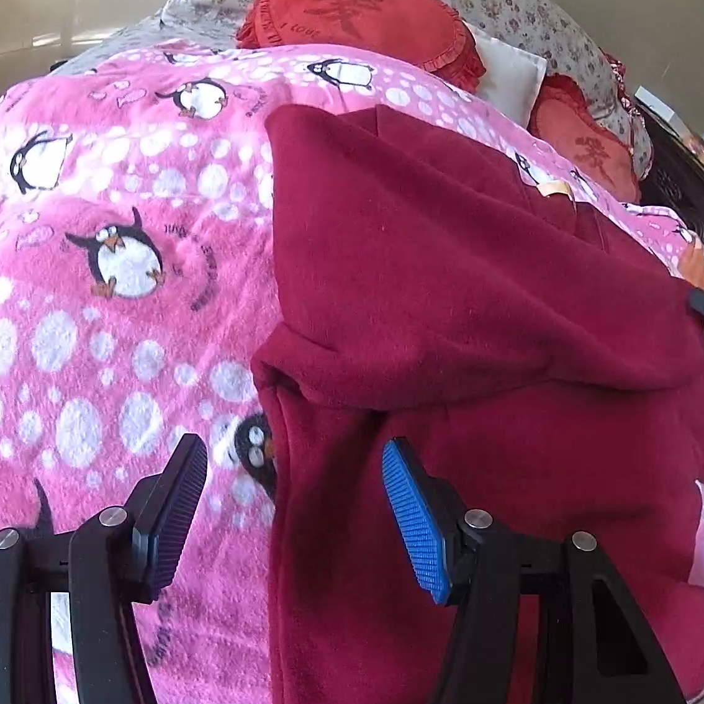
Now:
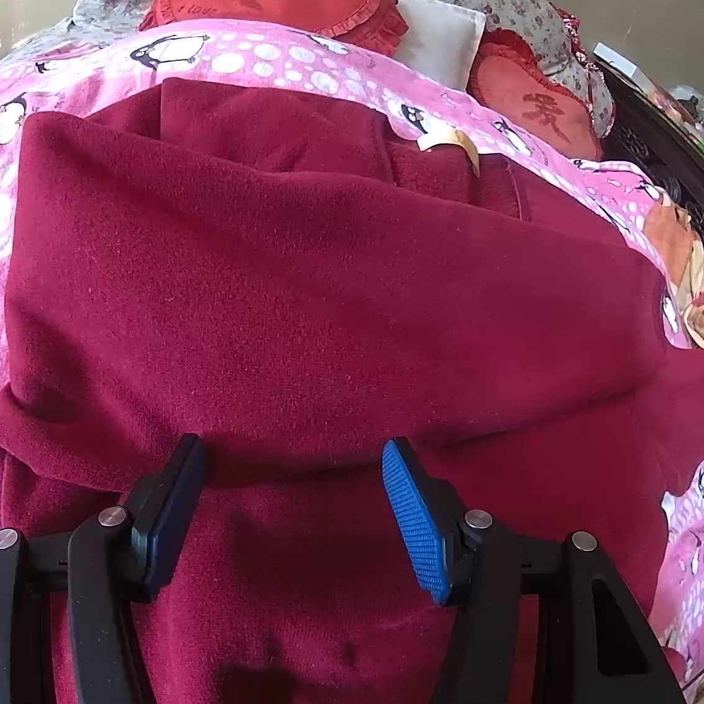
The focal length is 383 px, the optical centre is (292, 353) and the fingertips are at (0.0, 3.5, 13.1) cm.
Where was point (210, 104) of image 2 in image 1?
[417, 134]
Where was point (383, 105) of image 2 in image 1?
[504, 151]
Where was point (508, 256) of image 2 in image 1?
[601, 277]
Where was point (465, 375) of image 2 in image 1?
[584, 348]
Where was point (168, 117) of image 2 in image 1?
[386, 136]
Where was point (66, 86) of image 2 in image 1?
[250, 81]
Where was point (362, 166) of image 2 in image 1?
[516, 200]
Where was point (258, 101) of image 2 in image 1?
[449, 140]
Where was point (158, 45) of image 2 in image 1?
[331, 65]
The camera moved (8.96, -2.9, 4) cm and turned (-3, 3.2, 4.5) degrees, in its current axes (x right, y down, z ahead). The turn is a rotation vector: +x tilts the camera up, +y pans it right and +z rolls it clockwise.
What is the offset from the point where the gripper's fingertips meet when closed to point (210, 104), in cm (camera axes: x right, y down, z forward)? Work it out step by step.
Same point in image 1: (417, 134)
Lens distortion: too large to triangulate
Depth by eye ≈ 14.6 cm
Right of the camera ≈ -3.8 cm
Down from the camera ≈ -11.5 cm
Offset = (right, down, depth) - fingertips = (-3.8, -11.5, 14.6) - (0.0, 3.5, 13.1) = (-3.8, -15.0, 1.5) cm
Would closing now pinch that exact spot? no
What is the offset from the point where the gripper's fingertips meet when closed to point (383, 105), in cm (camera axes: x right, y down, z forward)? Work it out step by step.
Same point in image 1: (504, 151)
Lens distortion: too large to triangulate
Depth by eye ≈ 21.6 cm
Right of the camera ≈ 6.2 cm
Down from the camera ≈ -17.0 cm
Offset = (right, down, depth) - fingertips = (6.2, -17.0, 21.6) - (0.0, 3.5, 13.1) = (6.2, -20.5, 8.5) cm
Would closing now pinch that exact spot? no
